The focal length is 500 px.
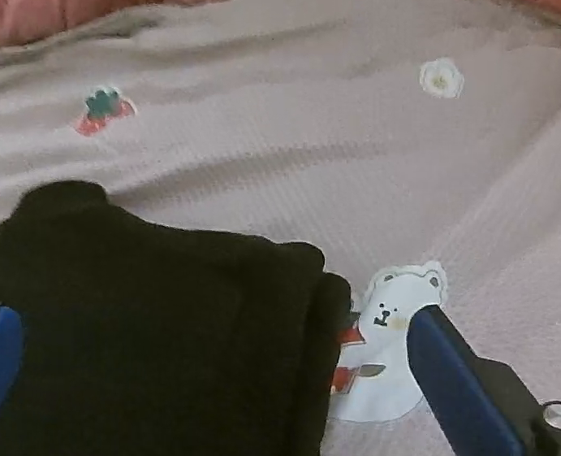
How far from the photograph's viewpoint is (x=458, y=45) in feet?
1.214

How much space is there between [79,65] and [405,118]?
0.328 meters

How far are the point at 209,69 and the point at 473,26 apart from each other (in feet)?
0.773

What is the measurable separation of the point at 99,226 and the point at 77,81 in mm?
251

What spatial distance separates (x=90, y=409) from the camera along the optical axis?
175 mm

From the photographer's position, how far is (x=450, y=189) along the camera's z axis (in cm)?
28.9

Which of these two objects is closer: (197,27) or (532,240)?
(532,240)

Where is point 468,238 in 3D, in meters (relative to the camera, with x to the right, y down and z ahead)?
(0.105, 0.008, 0.266)

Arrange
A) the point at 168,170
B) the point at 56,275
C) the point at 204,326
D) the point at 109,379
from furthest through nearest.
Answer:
1. the point at 168,170
2. the point at 56,275
3. the point at 204,326
4. the point at 109,379

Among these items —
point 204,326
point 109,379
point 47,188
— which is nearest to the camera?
point 109,379

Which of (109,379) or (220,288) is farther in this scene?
(220,288)

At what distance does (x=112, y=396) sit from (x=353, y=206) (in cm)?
17.9

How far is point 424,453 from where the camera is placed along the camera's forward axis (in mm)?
199

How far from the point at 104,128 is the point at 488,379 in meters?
0.366

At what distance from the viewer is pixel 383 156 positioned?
0.319 meters

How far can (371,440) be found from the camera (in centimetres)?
20.9

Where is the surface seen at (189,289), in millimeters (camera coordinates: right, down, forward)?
(-41, 29, 226)

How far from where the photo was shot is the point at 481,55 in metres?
0.358

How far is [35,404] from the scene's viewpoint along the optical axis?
17.6 centimetres

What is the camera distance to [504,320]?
0.231 metres

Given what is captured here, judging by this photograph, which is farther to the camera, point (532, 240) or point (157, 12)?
point (157, 12)

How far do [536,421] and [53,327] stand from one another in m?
0.200

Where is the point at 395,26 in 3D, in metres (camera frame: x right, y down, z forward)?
(0.102, -0.168, 0.392)
